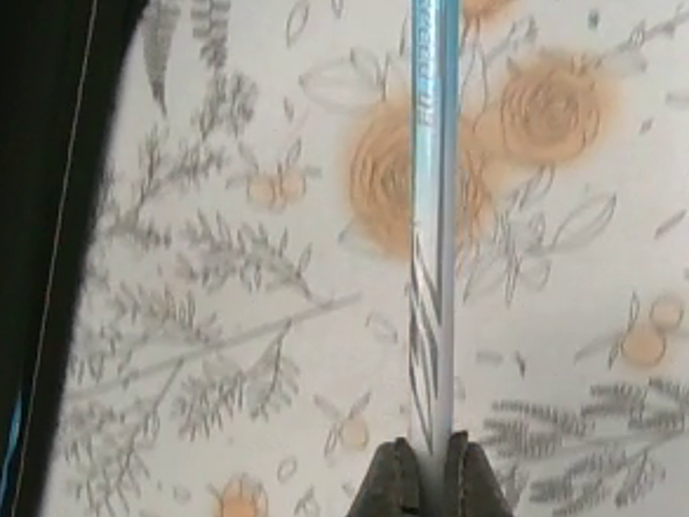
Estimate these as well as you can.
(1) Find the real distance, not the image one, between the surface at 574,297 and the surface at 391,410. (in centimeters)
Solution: 6.4 cm
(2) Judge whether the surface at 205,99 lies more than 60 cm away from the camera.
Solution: No
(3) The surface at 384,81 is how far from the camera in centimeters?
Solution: 26.4 cm
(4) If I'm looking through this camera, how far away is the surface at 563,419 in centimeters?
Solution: 24.9 cm
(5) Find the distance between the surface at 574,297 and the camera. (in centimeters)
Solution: 24.6 cm
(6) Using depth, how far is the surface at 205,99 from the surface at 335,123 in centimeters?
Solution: 4.2 cm
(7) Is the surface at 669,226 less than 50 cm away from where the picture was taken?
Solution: Yes
